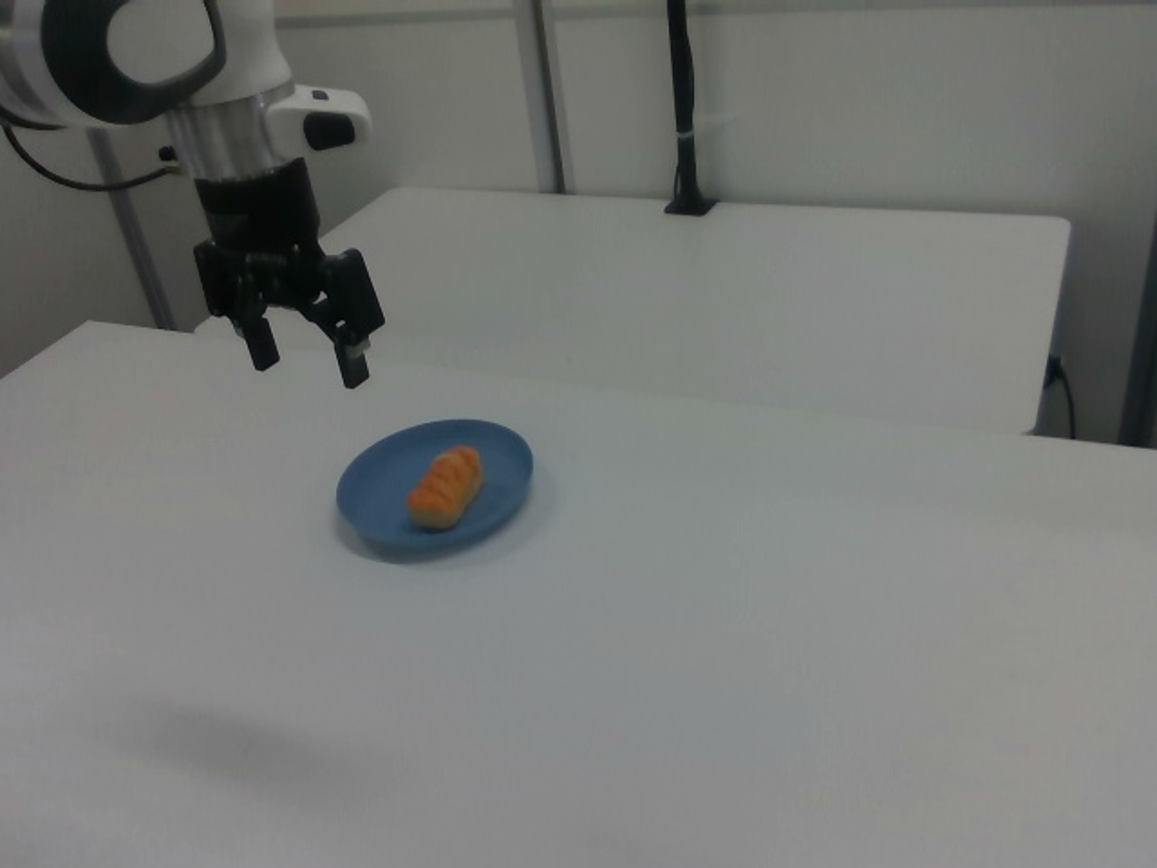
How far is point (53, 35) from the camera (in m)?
0.584
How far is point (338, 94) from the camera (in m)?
0.747
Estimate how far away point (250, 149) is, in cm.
70.7
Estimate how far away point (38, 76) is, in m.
0.598
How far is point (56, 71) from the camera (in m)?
0.592
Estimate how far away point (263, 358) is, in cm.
85.1
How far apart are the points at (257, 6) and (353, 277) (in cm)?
18.1
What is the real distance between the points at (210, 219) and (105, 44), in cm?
16.7
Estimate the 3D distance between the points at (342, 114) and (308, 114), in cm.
2.2
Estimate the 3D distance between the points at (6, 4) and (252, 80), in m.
0.143
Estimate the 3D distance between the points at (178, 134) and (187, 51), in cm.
8.6
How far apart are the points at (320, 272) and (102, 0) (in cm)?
22.7
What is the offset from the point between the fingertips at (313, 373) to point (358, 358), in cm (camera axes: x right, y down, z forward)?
4.3, -0.8, -4.2
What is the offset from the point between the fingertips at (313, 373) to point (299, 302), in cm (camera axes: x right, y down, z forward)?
0.5, -4.6, -6.3
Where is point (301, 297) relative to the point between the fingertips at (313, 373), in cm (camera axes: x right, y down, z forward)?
0.7, -5.0, -6.6
